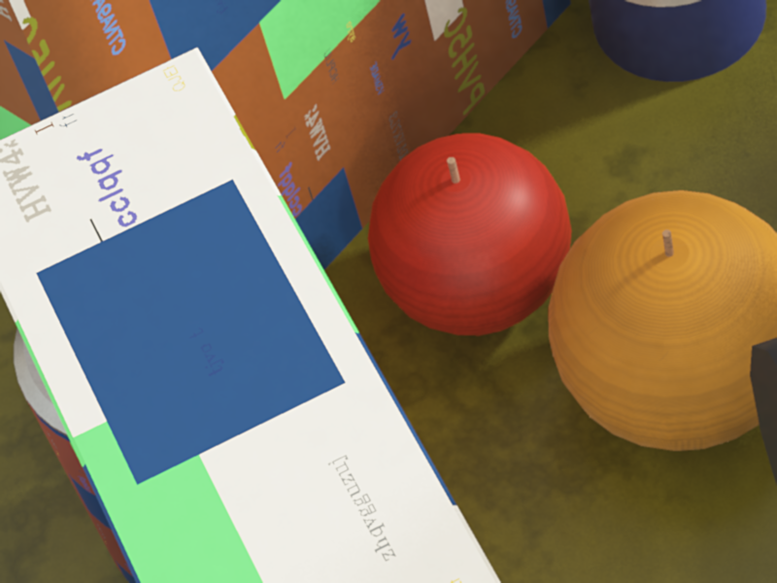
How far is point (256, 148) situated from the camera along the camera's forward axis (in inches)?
31.26

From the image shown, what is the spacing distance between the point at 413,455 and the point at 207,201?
7.4cm

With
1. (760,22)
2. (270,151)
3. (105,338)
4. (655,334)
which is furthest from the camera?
(760,22)

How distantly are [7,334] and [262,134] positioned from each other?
13.3 centimetres

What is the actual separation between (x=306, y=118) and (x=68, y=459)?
14.2 cm

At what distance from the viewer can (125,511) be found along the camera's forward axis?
0.48 meters

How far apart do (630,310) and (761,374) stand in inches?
4.92

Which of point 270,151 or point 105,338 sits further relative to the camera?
point 270,151

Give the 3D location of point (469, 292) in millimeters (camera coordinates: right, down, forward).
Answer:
(25, 0, 797)

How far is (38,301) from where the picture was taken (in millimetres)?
507

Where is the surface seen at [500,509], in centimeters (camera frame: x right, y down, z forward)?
(3.5, 6.7, 80.1)

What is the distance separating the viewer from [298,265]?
1.646 feet

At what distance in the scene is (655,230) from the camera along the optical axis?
0.76 m

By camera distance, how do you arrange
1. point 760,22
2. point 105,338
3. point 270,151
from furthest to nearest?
point 760,22
point 270,151
point 105,338

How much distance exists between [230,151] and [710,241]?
26.8 centimetres

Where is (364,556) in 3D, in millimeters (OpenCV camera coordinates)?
(-4, 47, 464)

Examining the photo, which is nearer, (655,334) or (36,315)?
(36,315)

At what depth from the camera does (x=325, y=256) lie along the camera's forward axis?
858 millimetres

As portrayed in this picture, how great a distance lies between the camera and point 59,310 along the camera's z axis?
1.658 feet

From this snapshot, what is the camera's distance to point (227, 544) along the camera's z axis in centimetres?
47.0

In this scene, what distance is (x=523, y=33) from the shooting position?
89.1cm

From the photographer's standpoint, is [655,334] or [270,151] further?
[270,151]

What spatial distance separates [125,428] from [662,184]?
40.2 cm
